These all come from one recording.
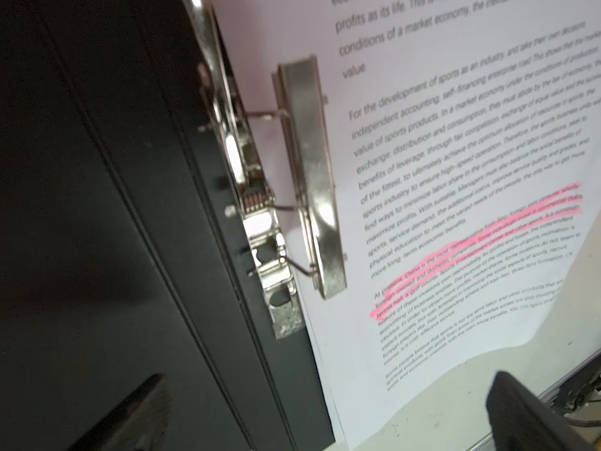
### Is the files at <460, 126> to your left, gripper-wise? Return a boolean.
False

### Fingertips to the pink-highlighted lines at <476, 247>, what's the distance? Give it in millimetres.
Measured from the fingertips, the pink-highlighted lines at <476, 247> are 128 mm away.

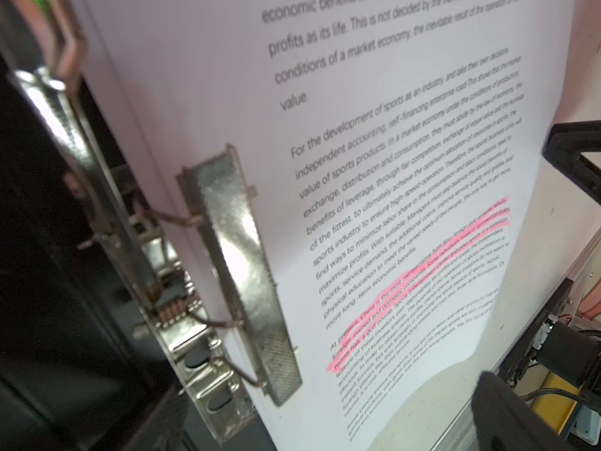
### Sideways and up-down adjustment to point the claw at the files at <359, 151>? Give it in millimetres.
Getting the TCP in line with the files at <359, 151> takes 14 mm to the right and 54 mm up.

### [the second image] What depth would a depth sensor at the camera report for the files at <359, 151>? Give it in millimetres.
The depth at the files at <359, 151> is 113 mm.

